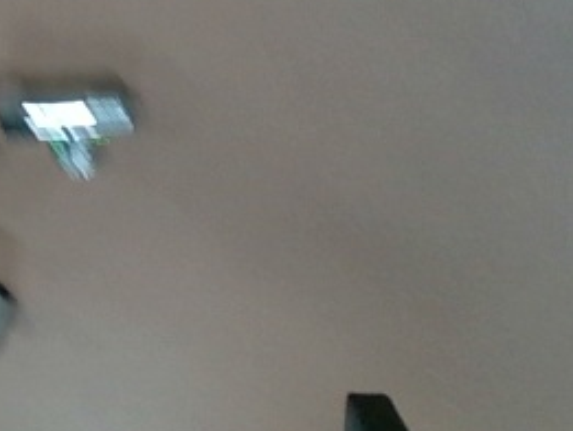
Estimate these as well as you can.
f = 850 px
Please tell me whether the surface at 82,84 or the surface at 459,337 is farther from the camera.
surface at 459,337

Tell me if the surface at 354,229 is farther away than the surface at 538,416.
Nope

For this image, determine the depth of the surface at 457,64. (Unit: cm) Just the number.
36.9

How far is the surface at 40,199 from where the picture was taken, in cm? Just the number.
40.9

